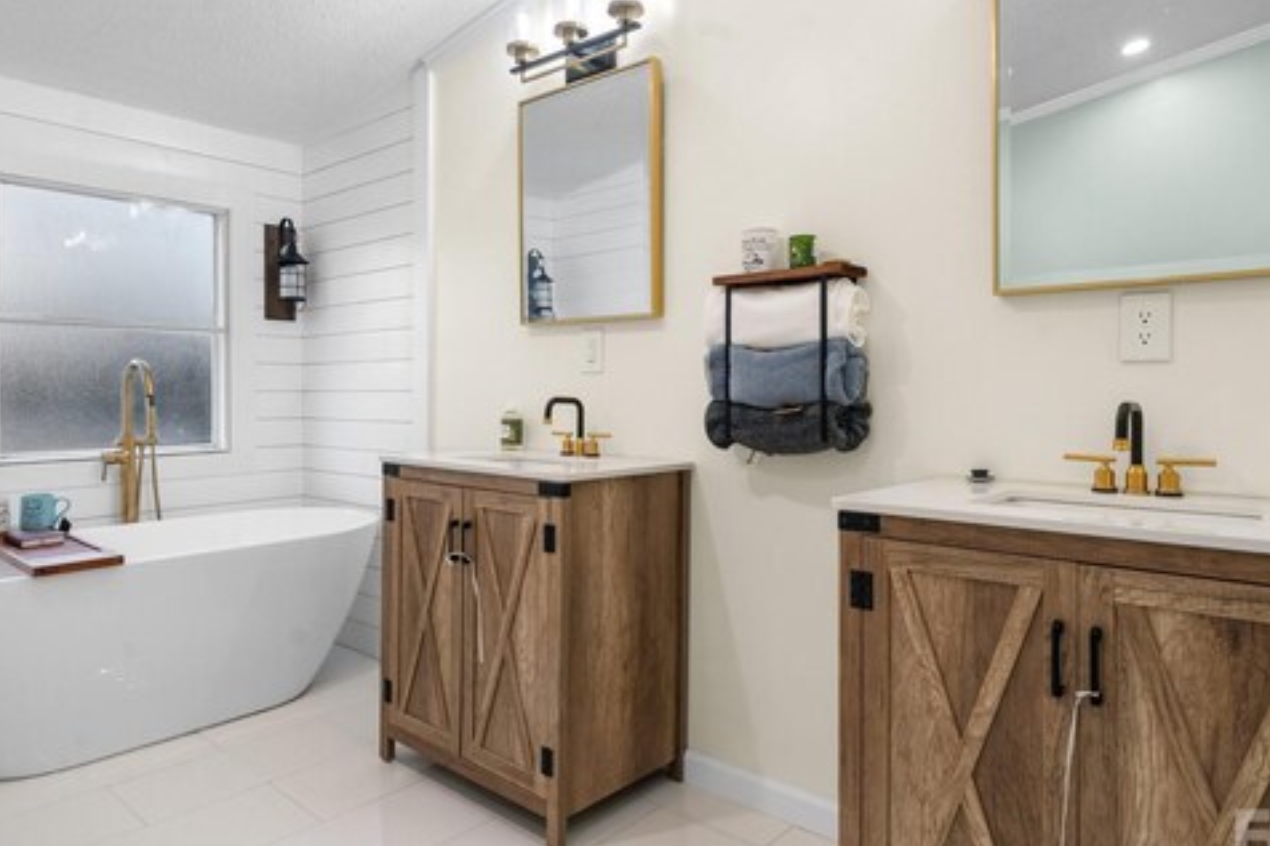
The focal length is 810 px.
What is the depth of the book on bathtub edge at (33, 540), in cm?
291.0
